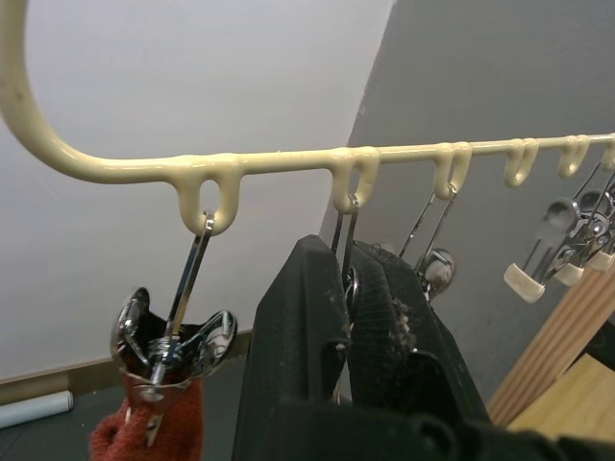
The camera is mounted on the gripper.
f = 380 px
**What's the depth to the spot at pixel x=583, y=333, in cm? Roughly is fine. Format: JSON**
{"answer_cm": 46}

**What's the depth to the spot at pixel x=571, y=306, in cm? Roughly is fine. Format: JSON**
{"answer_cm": 46}

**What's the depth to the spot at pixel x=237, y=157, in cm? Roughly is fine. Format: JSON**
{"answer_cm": 9}

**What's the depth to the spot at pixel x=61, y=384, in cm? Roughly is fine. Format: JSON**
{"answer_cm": 81}

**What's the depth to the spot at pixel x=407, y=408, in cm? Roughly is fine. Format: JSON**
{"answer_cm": 7}

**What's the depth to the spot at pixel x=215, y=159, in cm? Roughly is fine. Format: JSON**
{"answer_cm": 8}

